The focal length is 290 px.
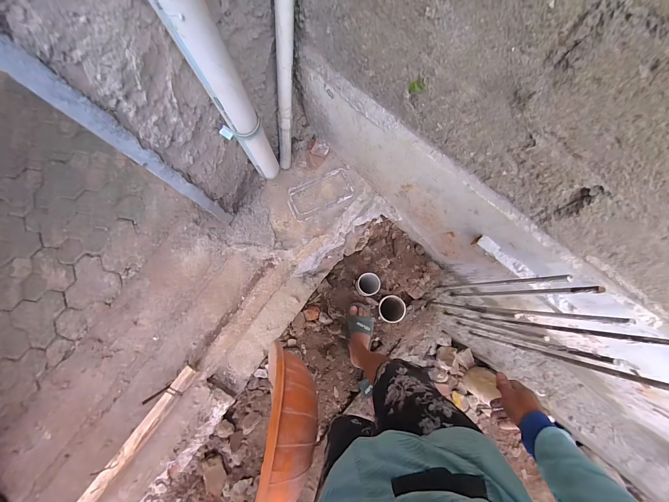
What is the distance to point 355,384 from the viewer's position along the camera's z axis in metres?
1.277

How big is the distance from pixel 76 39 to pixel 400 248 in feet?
3.919

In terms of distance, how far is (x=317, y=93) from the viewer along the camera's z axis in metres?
0.885

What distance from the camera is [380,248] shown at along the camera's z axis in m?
1.390

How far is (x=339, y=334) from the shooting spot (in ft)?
4.197

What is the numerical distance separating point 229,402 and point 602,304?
1.241 metres

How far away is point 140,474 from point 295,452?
88.5 centimetres

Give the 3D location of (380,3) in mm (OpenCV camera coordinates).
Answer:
(82, -444, 521)

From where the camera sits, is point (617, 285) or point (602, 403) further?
point (602, 403)

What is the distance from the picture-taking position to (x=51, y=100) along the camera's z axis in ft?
1.360

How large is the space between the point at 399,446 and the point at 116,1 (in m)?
0.793

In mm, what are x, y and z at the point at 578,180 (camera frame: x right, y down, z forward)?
(446, -129, 531)

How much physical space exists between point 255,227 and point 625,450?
179.6 centimetres

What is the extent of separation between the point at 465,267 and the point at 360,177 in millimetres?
543

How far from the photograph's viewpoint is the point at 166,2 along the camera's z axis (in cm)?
40.8

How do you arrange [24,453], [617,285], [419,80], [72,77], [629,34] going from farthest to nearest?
[24,453], [617,285], [419,80], [72,77], [629,34]

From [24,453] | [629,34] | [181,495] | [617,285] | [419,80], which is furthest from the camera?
[181,495]

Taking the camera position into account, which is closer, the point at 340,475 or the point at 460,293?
the point at 340,475

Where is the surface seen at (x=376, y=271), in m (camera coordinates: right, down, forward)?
(0.189, 0.095, 1.324)

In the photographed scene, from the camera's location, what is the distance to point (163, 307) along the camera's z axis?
3.478 ft

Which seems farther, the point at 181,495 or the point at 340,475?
the point at 181,495

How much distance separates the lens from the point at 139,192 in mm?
1134

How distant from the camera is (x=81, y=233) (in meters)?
1.122
